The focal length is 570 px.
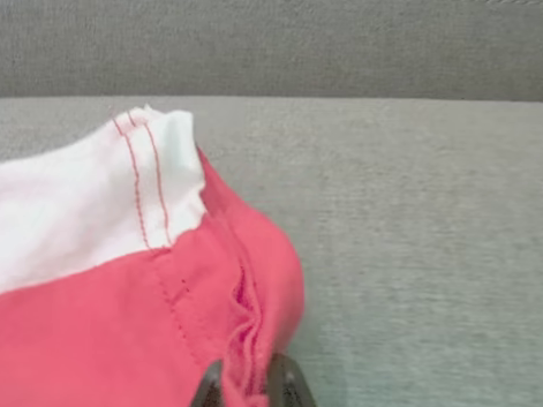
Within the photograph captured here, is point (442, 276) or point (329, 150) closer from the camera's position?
point (442, 276)

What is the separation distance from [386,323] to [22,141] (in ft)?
0.429

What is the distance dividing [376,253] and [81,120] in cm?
11.3

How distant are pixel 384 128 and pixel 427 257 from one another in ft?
0.202

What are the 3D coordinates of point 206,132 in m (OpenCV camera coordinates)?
(-0.021, -0.022, 0.191)

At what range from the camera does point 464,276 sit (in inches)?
5.71

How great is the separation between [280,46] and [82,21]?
0.108 meters

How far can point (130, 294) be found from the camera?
0.392 feet

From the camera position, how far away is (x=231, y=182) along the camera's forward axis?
0.169 metres

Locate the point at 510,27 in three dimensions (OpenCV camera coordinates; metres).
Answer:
(0.125, -0.091, 0.331)

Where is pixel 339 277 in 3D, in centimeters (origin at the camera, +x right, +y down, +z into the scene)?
(1.7, 1.8, 14.3)

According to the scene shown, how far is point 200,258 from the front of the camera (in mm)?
123

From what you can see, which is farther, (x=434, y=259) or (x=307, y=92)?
(x=307, y=92)

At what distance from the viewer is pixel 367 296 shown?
0.454ft

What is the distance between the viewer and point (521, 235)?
0.157 metres

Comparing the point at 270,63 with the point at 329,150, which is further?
the point at 270,63

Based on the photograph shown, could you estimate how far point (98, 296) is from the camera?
0.393 feet

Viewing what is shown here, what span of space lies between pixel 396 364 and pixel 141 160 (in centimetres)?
7.6

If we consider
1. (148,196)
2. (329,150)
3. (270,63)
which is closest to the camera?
(148,196)

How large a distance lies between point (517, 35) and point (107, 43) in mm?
220

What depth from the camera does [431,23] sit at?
0.330 metres

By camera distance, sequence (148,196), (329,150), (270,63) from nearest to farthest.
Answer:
(148,196), (329,150), (270,63)

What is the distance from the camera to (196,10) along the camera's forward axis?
32.8 centimetres
